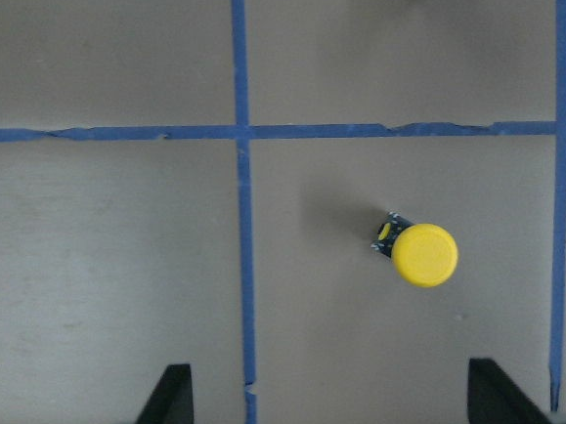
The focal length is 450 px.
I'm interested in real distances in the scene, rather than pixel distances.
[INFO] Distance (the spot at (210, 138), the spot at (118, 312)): 153 mm
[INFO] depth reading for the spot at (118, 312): 357 mm
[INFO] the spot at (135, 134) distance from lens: 343 mm
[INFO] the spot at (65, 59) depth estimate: 339 mm
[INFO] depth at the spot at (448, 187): 338 mm
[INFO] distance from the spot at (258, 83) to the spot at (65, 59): 145 mm
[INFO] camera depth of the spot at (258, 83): 335 mm
